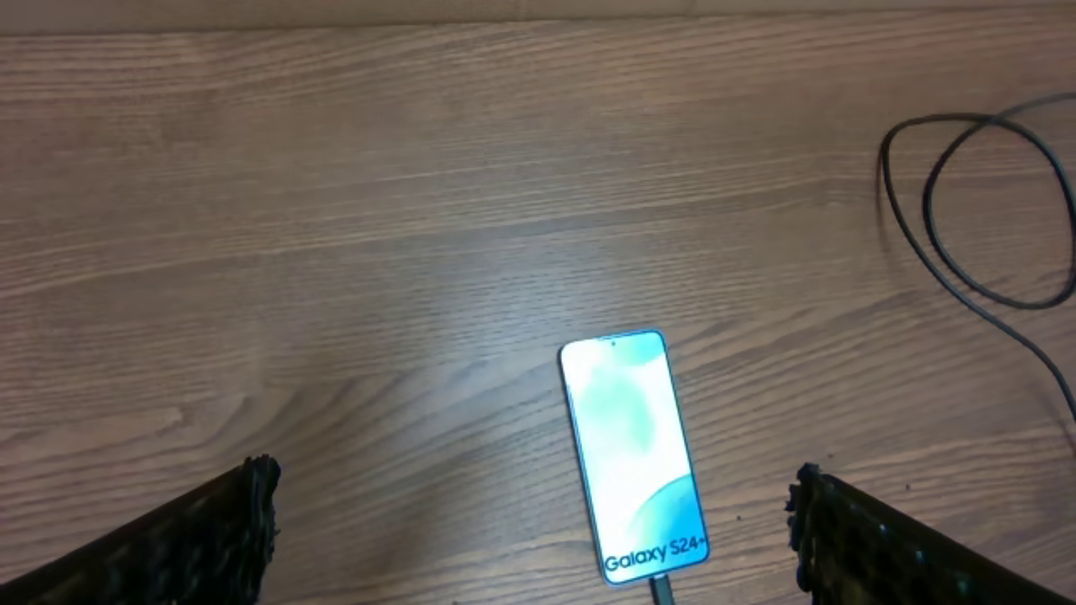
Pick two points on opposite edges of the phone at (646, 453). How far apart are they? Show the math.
Physical span: about 7.4 cm
Opposite edges: (580, 467), (686, 446)
Span in pixels = sqrt((686 - 580)^2 + (467 - 446)^2) = 108 px
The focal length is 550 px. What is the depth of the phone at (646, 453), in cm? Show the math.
Distance = focal length * physical span / span in pixels = 550 * 7.4 / 108 = 37.7 cm
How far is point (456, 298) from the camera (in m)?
0.370
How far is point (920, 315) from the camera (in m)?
0.435
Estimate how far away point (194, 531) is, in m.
0.079
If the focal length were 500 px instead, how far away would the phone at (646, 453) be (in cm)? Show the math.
Distance = focal length * physical span / span in pixels = 500 * 7.4 / 108 = 34.3 cm
